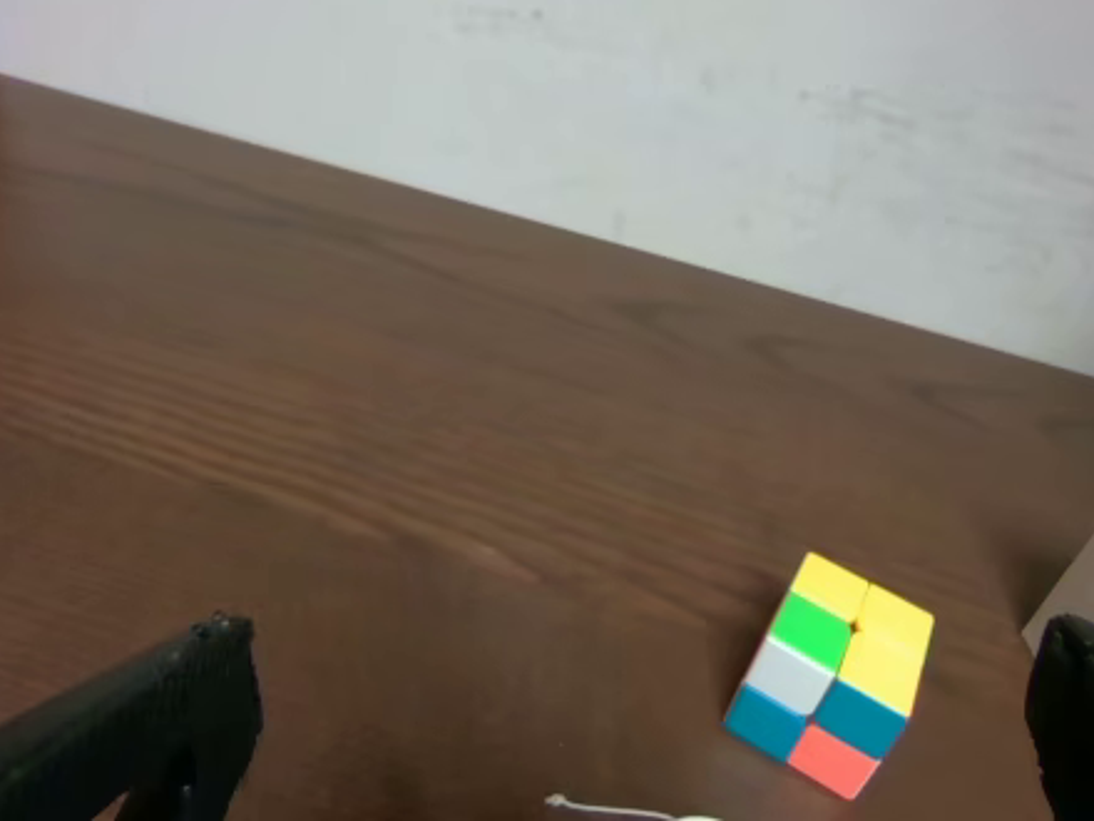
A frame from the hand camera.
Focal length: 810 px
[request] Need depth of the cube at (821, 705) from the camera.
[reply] About 10.2 inches.
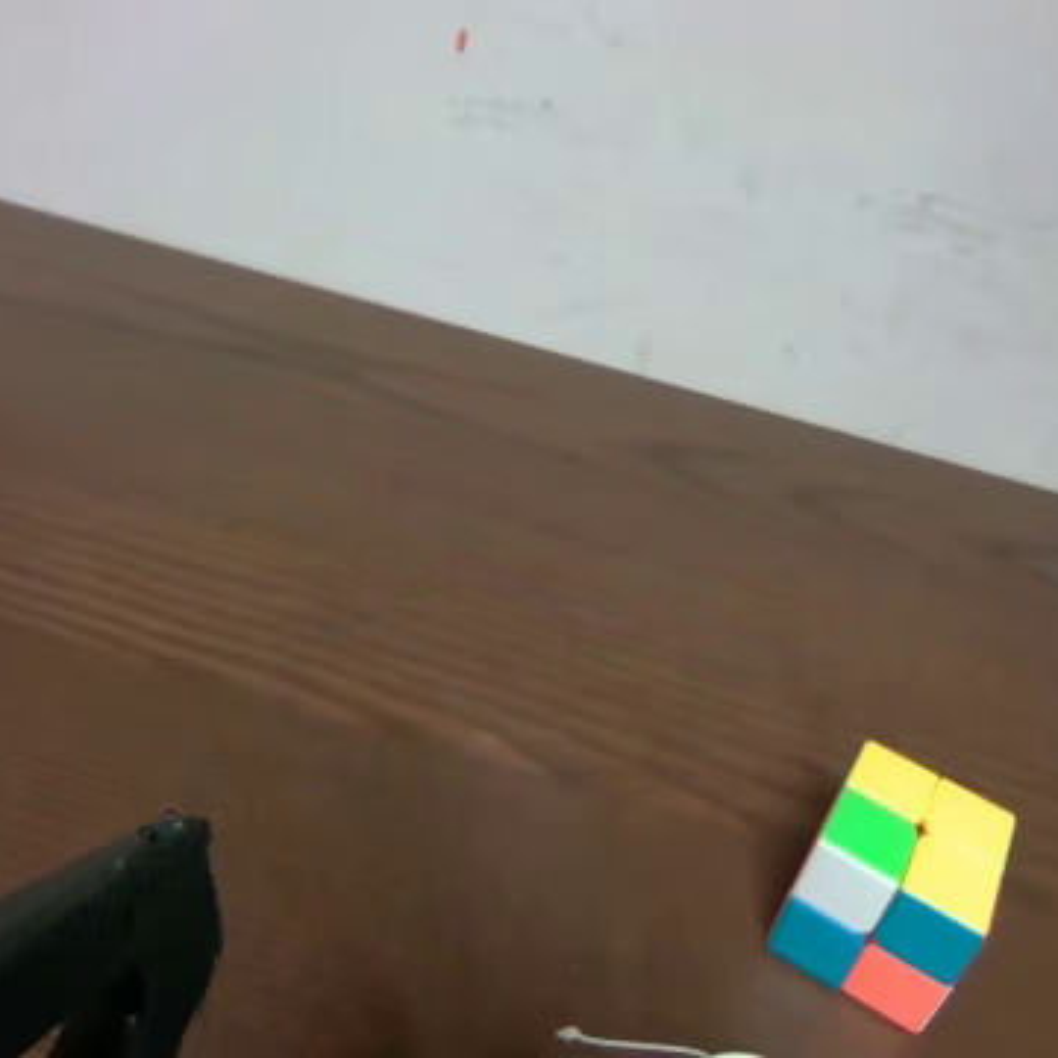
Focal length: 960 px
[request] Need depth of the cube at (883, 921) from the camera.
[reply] About 10.2 inches.
